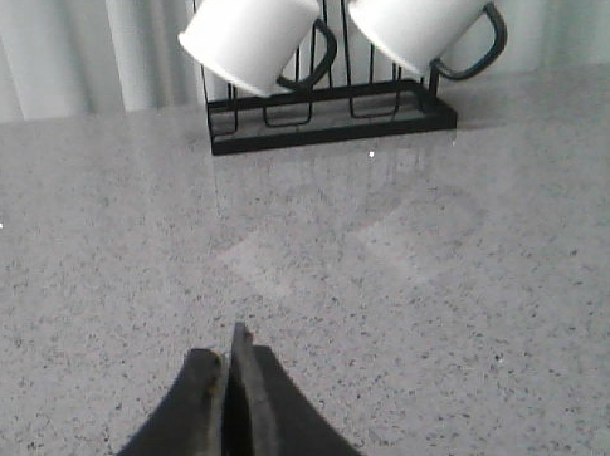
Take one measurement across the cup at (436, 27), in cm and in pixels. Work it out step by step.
Actual size ≈ 11.5 cm
Opposite edges: (359, 27), (506, 27)
Size in pixels = 506 - 359 = 147 px
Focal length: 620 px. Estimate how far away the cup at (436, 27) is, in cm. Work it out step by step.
Depth = focal length × actual size / size in pixels = 620 × 11.5 / 147 = 48.5 cm
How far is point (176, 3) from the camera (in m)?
0.679
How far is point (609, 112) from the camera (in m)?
0.562
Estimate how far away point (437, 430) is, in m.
0.266
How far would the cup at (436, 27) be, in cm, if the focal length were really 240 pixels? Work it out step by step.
Depth = focal length × actual size / size in pixels = 240 × 11.5 / 147 = 18.8 cm
